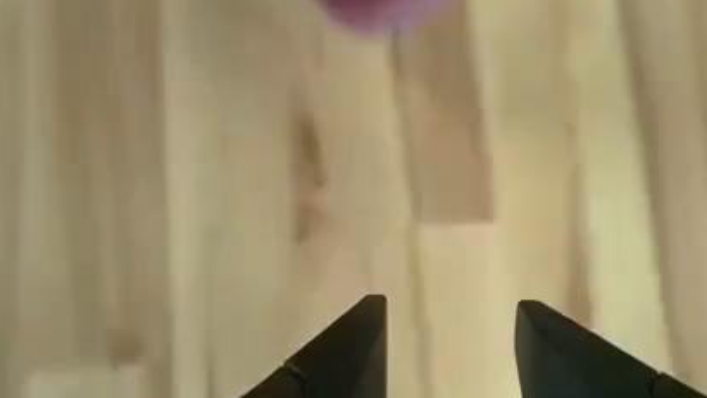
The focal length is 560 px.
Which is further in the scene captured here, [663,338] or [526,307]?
[663,338]

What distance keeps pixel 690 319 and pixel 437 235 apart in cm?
14.4

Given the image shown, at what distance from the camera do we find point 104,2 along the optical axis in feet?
0.696

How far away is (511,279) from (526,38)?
0.379 feet

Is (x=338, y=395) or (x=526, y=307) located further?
(x=526, y=307)

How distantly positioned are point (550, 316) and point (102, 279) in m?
0.155

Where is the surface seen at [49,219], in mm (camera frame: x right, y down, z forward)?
(-99, 7, 193)

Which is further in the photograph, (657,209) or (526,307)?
(657,209)

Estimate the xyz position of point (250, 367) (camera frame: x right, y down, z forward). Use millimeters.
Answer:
(-36, 60, 200)

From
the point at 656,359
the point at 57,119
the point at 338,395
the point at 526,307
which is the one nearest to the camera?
the point at 338,395

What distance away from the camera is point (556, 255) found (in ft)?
0.800

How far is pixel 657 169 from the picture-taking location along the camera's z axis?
27.1 centimetres

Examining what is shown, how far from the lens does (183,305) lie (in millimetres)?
199

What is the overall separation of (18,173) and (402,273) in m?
0.137

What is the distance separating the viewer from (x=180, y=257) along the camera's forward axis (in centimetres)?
20.2

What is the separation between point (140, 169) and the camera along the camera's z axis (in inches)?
8.03

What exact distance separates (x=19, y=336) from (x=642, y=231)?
0.852ft

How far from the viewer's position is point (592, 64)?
0.272m

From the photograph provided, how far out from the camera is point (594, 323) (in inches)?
9.55

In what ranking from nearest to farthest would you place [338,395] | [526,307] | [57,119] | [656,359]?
1. [338,395]
2. [526,307]
3. [57,119]
4. [656,359]

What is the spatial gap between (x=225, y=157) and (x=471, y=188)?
0.102 m

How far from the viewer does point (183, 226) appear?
20.4 centimetres

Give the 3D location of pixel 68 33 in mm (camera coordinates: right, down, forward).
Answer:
(-98, -57, 207)
